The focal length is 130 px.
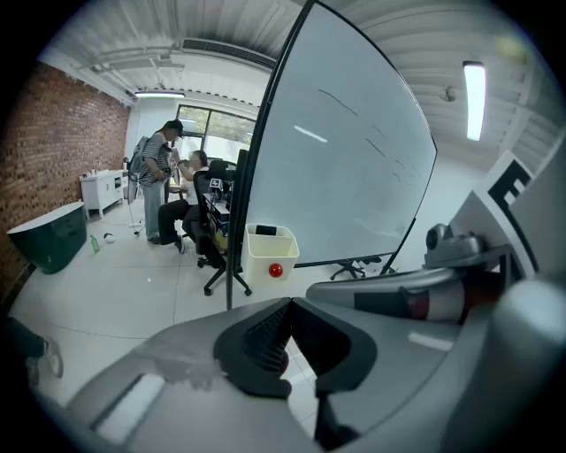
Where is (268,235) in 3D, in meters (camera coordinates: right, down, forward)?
(-0.047, 0.026, 0.376)

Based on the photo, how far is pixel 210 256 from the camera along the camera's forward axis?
3.286 feet

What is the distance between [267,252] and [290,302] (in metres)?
0.294

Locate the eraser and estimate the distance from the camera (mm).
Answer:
(263, 233), 379 mm

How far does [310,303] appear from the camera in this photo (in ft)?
0.293

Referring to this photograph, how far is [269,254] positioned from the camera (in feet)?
1.268

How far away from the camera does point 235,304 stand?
112.5 centimetres

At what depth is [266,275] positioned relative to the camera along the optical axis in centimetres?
34.5

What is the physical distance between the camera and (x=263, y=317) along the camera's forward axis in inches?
2.74

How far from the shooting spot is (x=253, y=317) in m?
0.068

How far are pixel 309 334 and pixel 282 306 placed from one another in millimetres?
27

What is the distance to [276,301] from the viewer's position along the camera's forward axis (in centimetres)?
9.3

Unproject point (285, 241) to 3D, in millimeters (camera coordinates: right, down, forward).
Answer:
(1, 46, 394)

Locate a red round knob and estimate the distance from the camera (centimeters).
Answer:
(276, 271), 33.0 centimeters
